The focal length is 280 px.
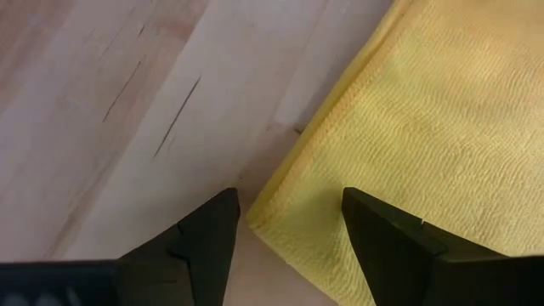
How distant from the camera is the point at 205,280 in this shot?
0.219 feet

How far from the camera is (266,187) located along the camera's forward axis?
0.344 ft

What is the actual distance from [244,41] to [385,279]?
0.096 m

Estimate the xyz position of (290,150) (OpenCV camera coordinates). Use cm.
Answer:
(0.8, -0.1, 10.8)

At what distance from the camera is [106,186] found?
9.6 cm

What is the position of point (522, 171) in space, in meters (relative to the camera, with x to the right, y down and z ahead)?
(0.115, 0.008, 0.126)

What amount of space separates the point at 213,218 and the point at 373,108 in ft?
0.262

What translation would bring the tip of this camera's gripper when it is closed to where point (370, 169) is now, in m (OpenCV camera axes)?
(0.030, -0.012, 0.004)

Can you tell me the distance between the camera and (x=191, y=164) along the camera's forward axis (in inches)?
4.01

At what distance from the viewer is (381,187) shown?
0.113 meters

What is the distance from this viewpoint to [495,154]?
0.124 metres

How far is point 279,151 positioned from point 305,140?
0.011 meters

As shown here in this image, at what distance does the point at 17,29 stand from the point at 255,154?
0.095 meters

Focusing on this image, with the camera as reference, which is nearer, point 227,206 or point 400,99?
point 227,206

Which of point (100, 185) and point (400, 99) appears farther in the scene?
point (400, 99)

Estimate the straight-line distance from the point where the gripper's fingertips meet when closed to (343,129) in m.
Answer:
0.034

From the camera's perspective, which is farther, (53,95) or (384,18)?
(384,18)

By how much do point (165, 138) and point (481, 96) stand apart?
13.9 centimetres

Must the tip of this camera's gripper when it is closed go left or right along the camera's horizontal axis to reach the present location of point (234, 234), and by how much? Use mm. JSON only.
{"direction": "left", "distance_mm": 23}

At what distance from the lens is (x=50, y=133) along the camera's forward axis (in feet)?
0.312

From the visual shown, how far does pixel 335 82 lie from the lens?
11.5 cm

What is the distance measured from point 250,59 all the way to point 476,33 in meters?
0.109

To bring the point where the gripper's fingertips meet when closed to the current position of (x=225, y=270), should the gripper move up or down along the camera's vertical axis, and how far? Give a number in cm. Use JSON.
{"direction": "down", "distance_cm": 1.8}

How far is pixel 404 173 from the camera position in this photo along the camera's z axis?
0.115m

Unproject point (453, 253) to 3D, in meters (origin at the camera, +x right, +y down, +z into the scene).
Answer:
(0.041, 0.022, 0.061)
